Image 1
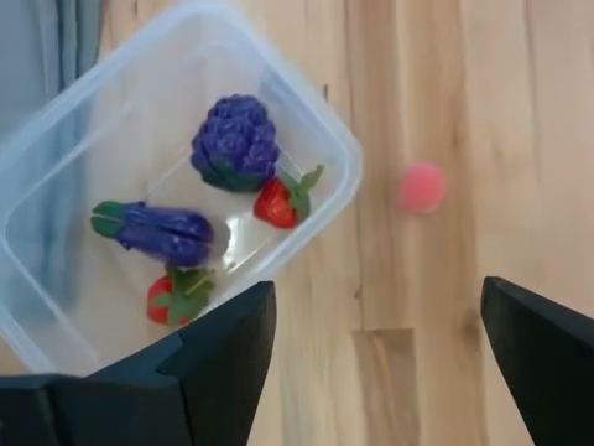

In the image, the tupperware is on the left.
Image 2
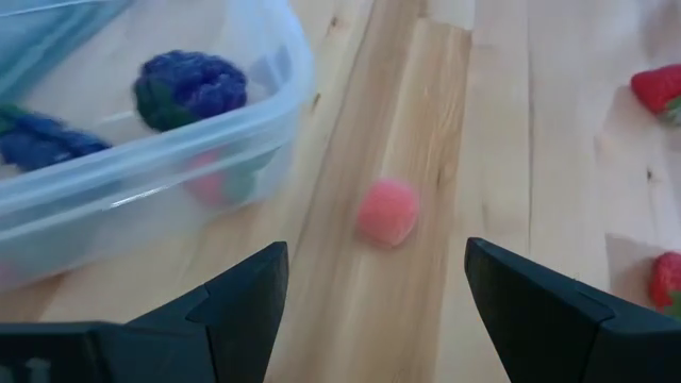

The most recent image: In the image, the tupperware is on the left.
